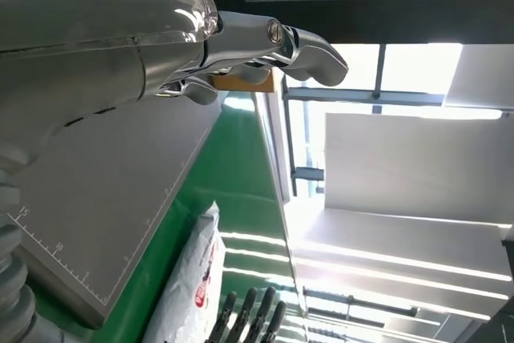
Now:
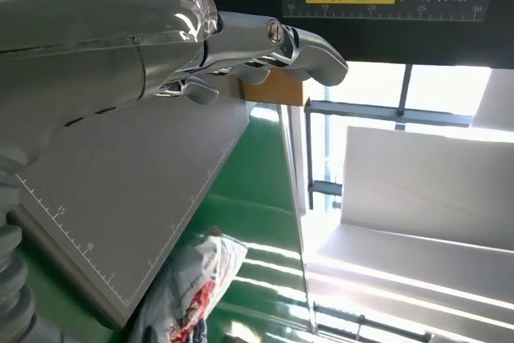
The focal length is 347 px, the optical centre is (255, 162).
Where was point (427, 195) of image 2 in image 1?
[406, 175]
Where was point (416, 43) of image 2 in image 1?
[380, 22]
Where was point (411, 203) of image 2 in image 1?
[391, 184]
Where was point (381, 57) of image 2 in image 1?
[346, 38]
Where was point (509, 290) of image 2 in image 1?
[487, 260]
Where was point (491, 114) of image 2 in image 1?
[464, 91]
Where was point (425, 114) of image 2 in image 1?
[401, 95]
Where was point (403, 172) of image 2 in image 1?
[382, 154]
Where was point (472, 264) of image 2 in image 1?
[452, 238]
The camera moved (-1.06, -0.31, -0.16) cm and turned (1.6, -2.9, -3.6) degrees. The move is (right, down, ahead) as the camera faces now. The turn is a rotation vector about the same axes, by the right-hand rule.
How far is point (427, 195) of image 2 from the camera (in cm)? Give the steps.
Same point in image 1: (406, 175)
Lens distortion: small
Without the rotation = (406, 175) rotated by (-1.6, 2.9, 3.6) degrees = (426, 195)
Disparity in x = 426 − 427 = -1 px, too small to triangulate
Depth by eye ≈ 320.6 cm
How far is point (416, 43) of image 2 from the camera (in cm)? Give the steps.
Same point in image 1: (380, 22)
Lens distortion: small
Without the rotation = (380, 22) rotated by (-1.6, 2.9, 3.6) degrees = (407, 39)
Disparity in x = 407 − 416 = -9 px, too small to triangulate
Depth by eye ≈ 34.2 cm
